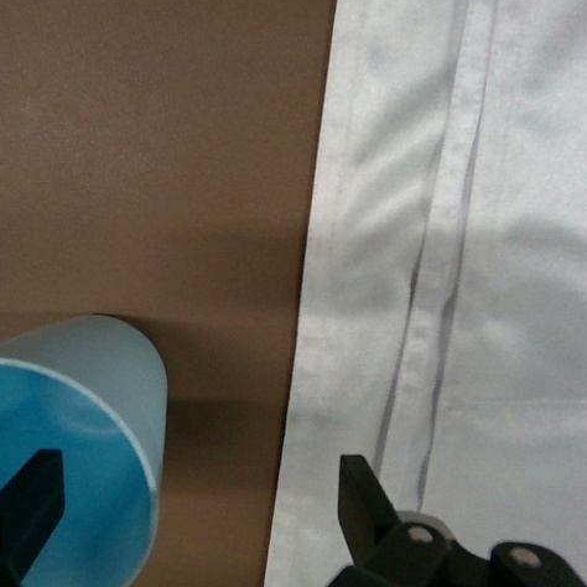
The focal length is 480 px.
Prompt: For someone facing the lens head-on, which arm, left or right, could reach the blue cup located at (77,385) without crossing their body?
Response: right

Prompt: After flipping this image so left swaps with right, is the cloth located at (460,339) on the left or right?
Response: left

